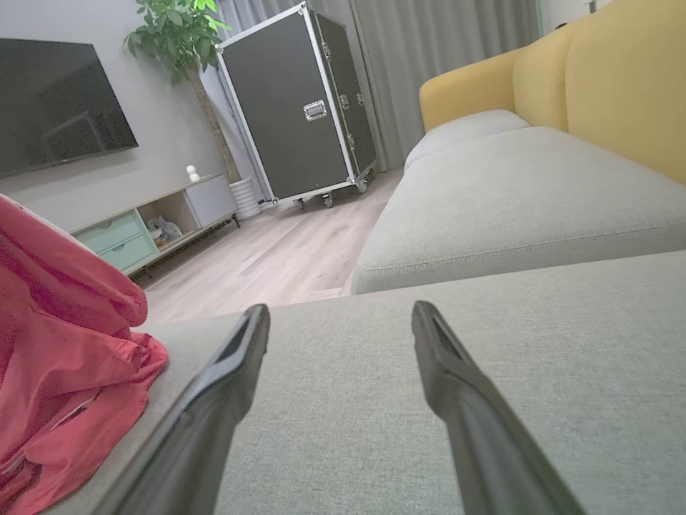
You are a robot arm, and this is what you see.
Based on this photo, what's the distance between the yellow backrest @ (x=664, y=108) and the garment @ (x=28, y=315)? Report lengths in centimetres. 97.6
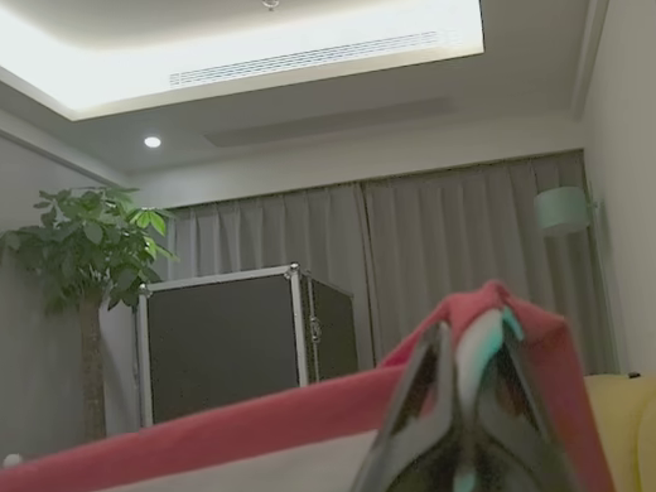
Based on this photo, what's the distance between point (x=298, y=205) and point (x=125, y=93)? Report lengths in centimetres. 110.0
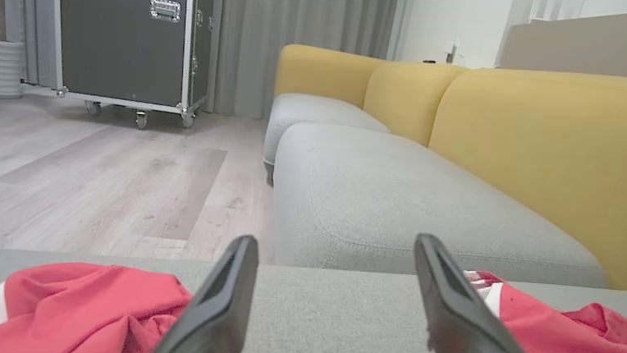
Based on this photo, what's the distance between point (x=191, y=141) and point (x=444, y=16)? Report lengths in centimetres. 166.6
